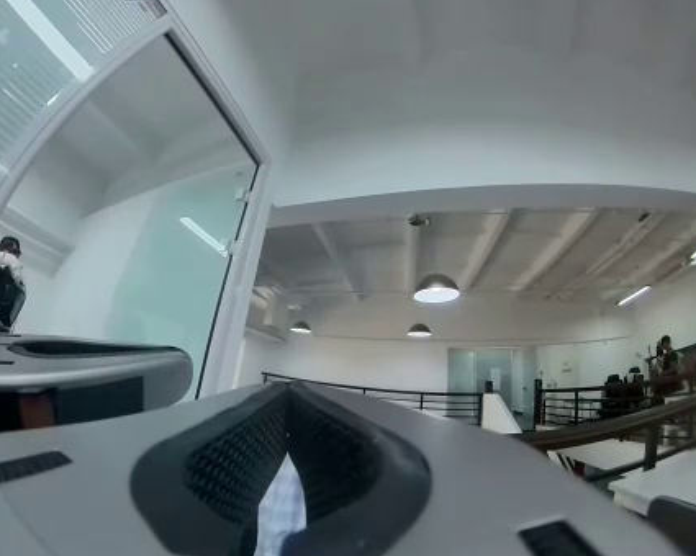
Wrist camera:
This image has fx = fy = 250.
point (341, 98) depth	1.643 metres
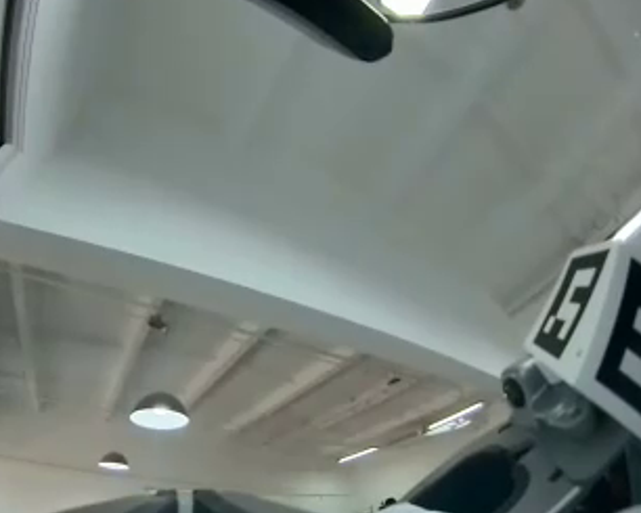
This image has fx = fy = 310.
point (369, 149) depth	2.653 metres
